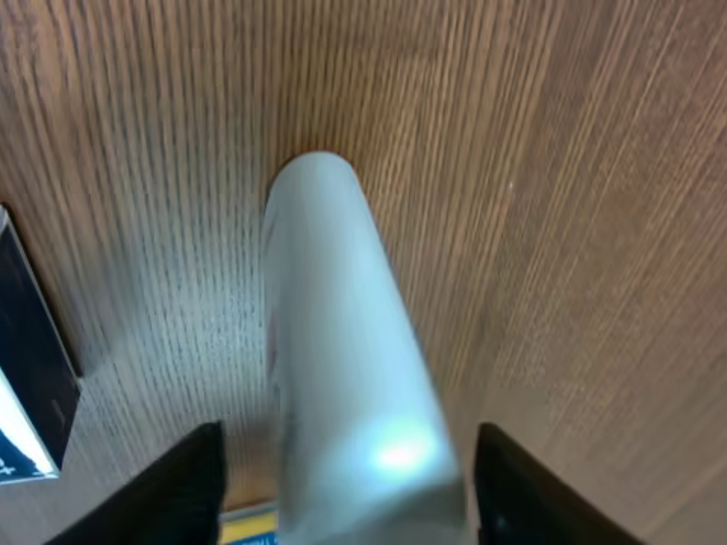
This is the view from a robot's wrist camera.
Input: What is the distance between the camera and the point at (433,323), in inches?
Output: 7.7 inches
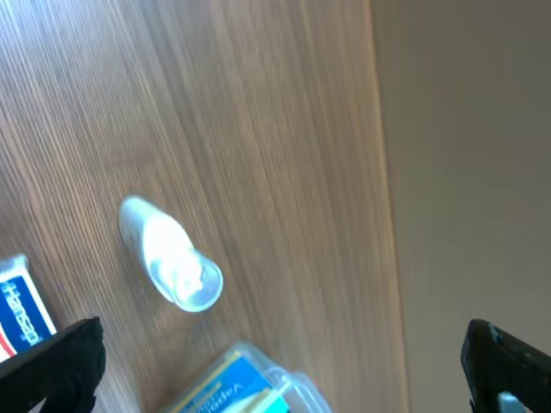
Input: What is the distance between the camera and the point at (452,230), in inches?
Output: 16.9 inches
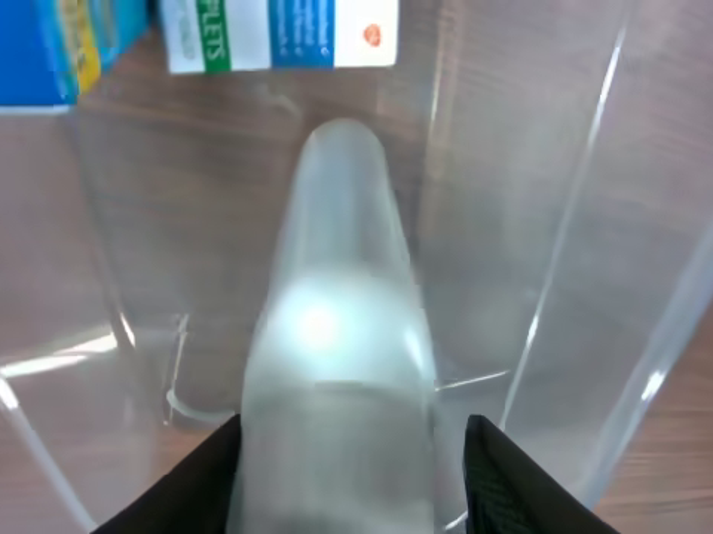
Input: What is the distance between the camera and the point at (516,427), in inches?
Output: 11.0 inches
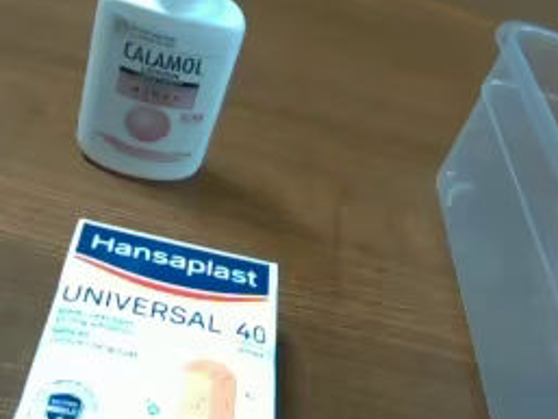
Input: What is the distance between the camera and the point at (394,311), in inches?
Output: 13.3 inches
